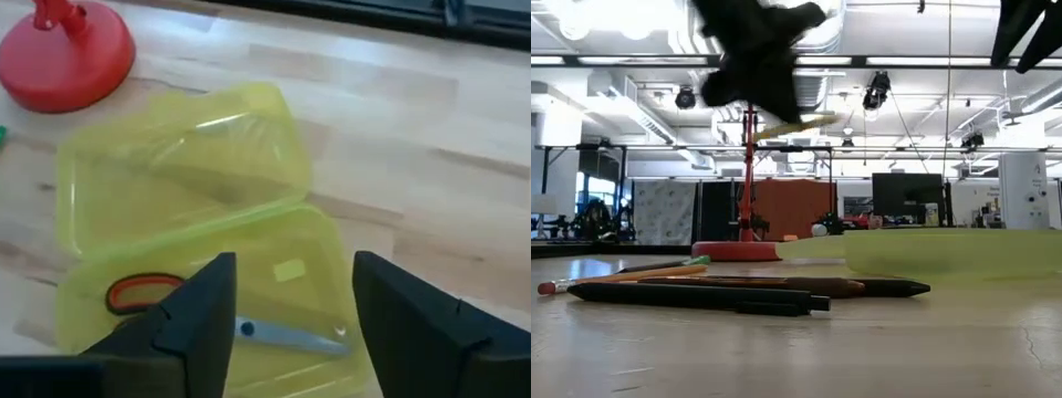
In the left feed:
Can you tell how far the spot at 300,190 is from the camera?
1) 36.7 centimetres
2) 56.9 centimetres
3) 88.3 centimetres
1) 36.7 centimetres
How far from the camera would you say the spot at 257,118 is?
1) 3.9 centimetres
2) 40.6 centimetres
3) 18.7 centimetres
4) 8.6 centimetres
2) 40.6 centimetres
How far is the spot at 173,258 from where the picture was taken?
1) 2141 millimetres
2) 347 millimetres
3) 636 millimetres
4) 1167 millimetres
2) 347 millimetres
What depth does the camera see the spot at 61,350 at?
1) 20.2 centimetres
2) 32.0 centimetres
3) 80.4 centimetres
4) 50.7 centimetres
2) 32.0 centimetres
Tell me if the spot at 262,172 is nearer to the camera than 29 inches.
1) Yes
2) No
1) Yes
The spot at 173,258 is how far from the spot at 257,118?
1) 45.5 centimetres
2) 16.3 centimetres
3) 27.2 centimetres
2) 16.3 centimetres
